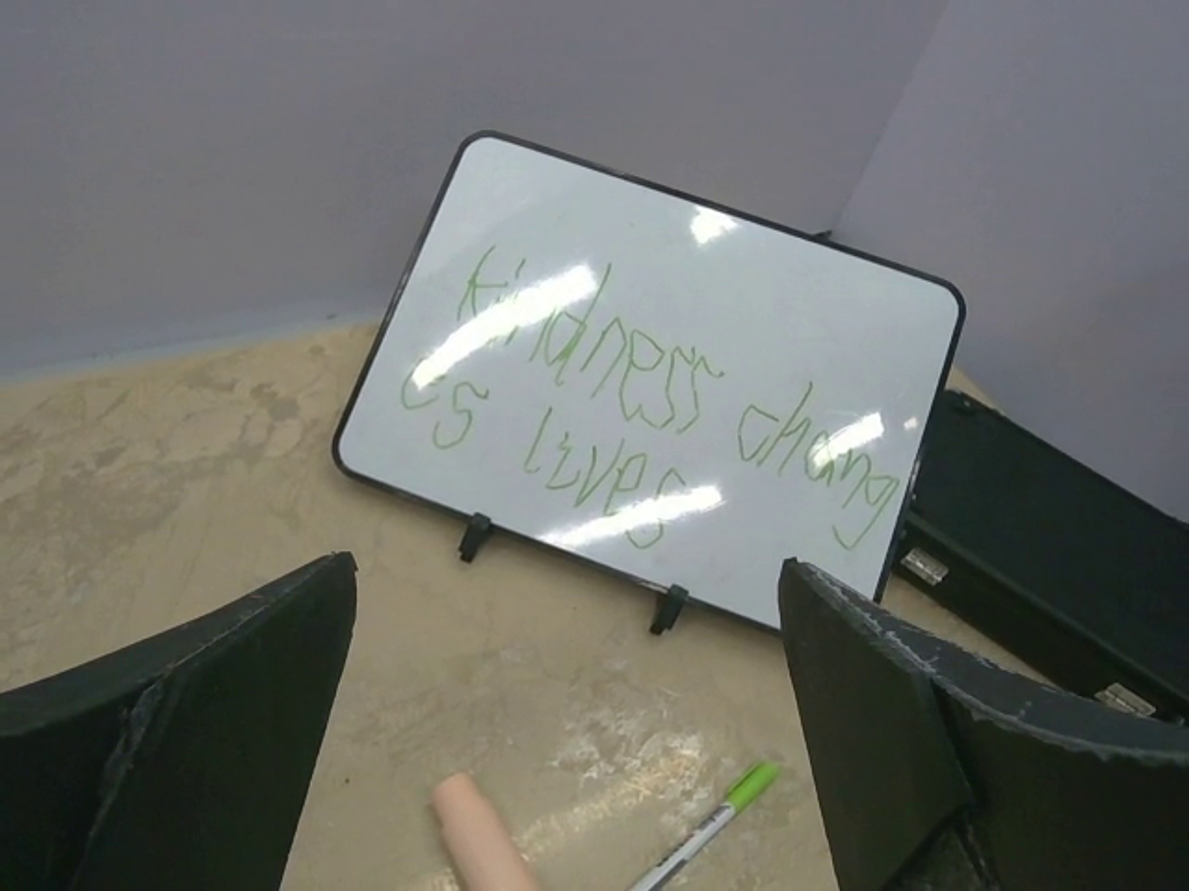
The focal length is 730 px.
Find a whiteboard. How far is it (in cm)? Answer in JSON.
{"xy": [679, 390], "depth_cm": 54.1}
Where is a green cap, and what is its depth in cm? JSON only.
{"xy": [762, 774], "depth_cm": 47.3}
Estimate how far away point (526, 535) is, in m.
0.528
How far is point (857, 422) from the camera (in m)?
0.536
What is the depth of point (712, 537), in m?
0.524
